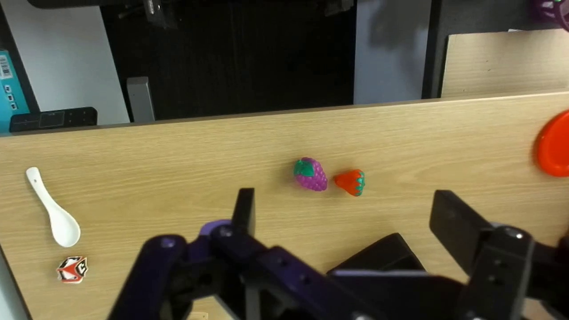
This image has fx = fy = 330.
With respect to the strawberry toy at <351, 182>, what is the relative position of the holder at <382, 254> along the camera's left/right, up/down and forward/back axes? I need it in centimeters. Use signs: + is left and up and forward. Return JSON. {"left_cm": -7.3, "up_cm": -14.0, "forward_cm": 6.3}
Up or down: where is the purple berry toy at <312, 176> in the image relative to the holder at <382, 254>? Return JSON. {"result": "up"}
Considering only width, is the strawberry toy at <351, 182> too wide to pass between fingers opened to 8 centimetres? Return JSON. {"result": false}
